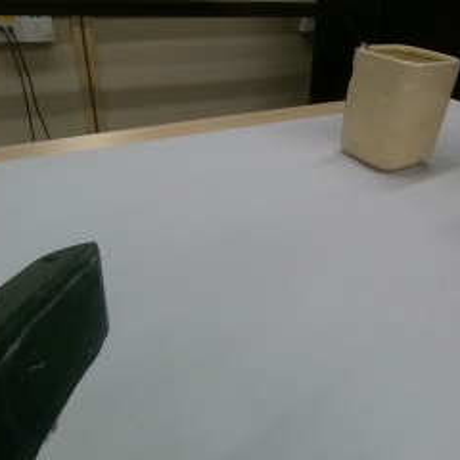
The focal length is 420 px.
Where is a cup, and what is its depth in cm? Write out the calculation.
Pixel: (399, 106)
Edge pixels: (347, 96), (444, 120)
Span in pixels = √((444 - 347)² + (120 - 96)²) = 100 px
Real span ≈ 9.9 cm
Distance = focal length · real span / span in pixels = 420 · 9.9 / 100 = 41.6 cm
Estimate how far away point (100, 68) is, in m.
1.42
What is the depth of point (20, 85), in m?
1.28
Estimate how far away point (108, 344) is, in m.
0.22
